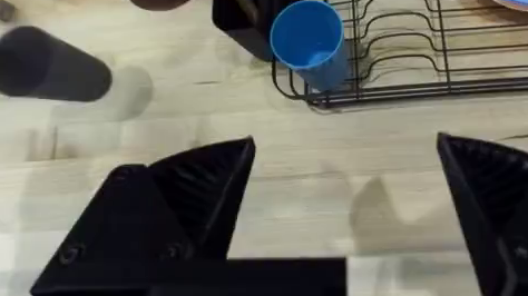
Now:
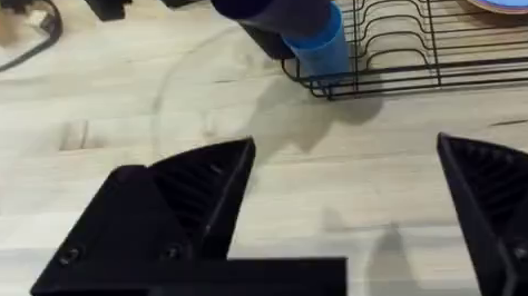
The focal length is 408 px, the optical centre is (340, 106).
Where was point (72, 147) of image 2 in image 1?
[41, 157]
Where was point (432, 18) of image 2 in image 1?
[442, 13]
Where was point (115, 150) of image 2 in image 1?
[88, 161]
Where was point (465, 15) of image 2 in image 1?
[479, 9]
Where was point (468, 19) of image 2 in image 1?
[482, 13]
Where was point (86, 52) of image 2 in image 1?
hidden
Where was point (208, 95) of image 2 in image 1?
[190, 98]
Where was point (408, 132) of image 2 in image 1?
[413, 146]
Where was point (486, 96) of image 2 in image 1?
[500, 105]
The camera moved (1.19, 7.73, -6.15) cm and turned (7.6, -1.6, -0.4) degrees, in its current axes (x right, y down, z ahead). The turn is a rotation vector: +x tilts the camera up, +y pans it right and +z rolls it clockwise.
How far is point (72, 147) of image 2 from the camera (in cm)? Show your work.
Match in image 1: (41, 157)
Lens distortion: small
Corrected for the turn = (41, 157) rotated by (-7.6, 1.6, 0.4) degrees = (50, 210)
Disparity in y = 210 − 147 = 63 px
Pixels from centre = 210 − 106 = 104 px
Depth = (focal length × move down − pixels from centre × move ahead) ÷ disparity = (408 × 7.73 − 104 × (-6.15)) ÷ 63 = (3153.84 − (-639.6)) ÷ 63 = 3793.44 ÷ 63 = 60.2 cm
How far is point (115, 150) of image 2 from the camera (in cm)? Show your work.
Match in image 1: (88, 161)
Lens distortion: small
Corrected for the turn = (88, 161) rotated by (-7.6, 1.6, 0.4) degrees = (96, 214)
Disparity in y = 214 − 150 = 64 px
Pixels from centre = 214 − 106 = 108 px
Depth = (focal length × move down − pixels from centre × move ahead) ÷ disparity = (408 × 7.73 − 108 × (-6.15)) ÷ 64 = (3153.84 − (-664.2)) ÷ 64 = 3818.04 ÷ 64 = 59.7 cm
